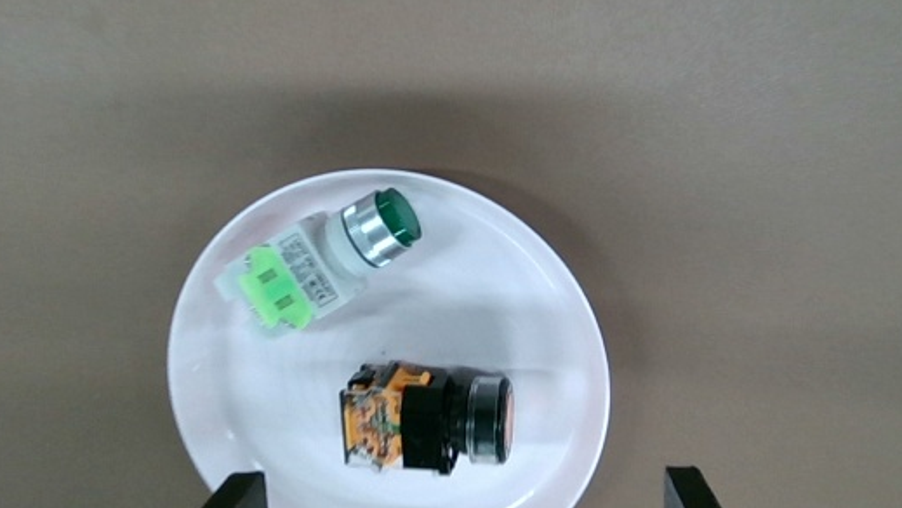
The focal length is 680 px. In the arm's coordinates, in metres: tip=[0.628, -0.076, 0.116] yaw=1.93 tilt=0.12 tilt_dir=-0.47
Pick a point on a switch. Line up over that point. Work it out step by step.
Switch: at (428, 420)
Going straight down, the gripper lands at: (507, 319)
Gap right in the picture ≈ -0.029 m
Gap up in the picture ≈ -0.033 m
Picture right, in the arm's axes = (cos(yaw), sin(yaw)) = (cos(1.93), sin(1.93)) = (-0.352, 0.936)
Picture up, in the arm's axes = (-sin(yaw), cos(yaw)) = (-0.936, -0.352)
Move = gap right × picture right + gap up × picture up = -0.029 × (-0.352, 0.936) + (-0.033) × (-0.936, -0.352) = (0.041, -0.016) m
Target = tip + move = (0.628, -0.076) + (0.041, -0.016) = (0.669, -0.092) m
Distance to move = √(0.041² + (-0.016)²) = 0.044 m
Lined up before moving (within 0.02 m)? 0.044 ≥ 0.02, so no
